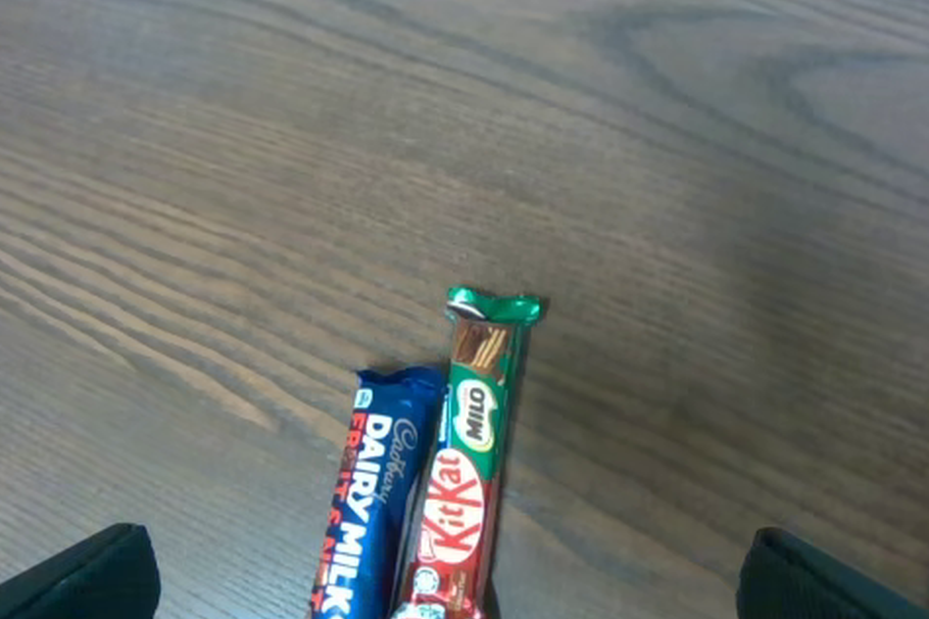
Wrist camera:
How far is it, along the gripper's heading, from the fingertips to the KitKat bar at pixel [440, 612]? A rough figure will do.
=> 0.09m
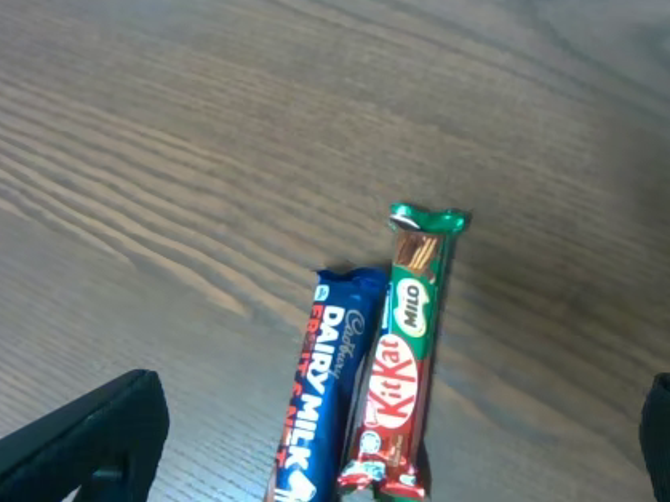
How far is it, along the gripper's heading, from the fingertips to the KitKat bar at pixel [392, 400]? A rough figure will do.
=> 0.10m
